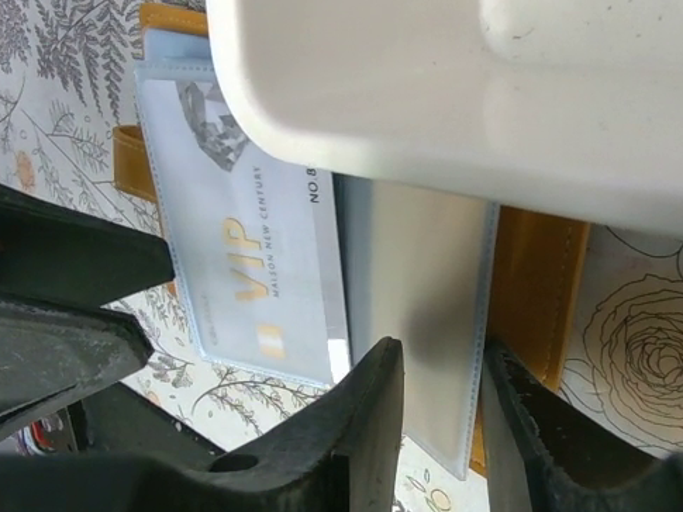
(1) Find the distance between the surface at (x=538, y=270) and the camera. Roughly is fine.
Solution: 0.13 m
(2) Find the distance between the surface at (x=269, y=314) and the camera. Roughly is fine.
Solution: 0.18 m
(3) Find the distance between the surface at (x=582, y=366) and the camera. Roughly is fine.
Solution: 0.13 m
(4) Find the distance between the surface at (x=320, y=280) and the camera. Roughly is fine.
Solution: 0.17 m
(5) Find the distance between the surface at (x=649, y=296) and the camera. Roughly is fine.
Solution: 0.12 m
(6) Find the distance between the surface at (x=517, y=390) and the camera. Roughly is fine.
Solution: 0.10 m
